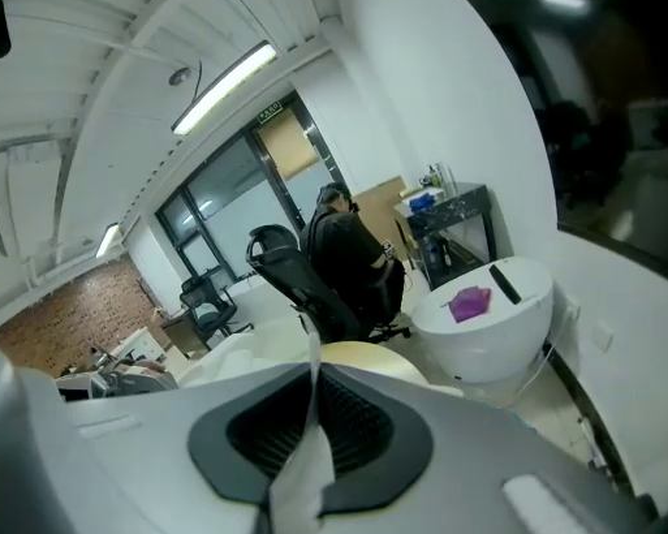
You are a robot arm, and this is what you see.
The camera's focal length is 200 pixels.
### Does the camera see point (345,313) from a shorter distance than point (417,98)? (Y/N)
Y

### Next: depth of point (207,291) minus depth of point (465,390).
That's about 62.9 inches.

### From the camera, how far is point (469,380)?
The depth is 34.2 inches.

### Guess how far point (403,255) is from the lens.
Depth: 95.6 inches.

### How far is point (271,90) from me, looking through this camera?
73.9 inches from the camera.

### I need the actual distance from point (403,255) to point (271,90), not the on-screen one.
105.3 inches or so.

### Work out how far point (469,380) is from point (207,291).
They're about 118.0 inches apart.

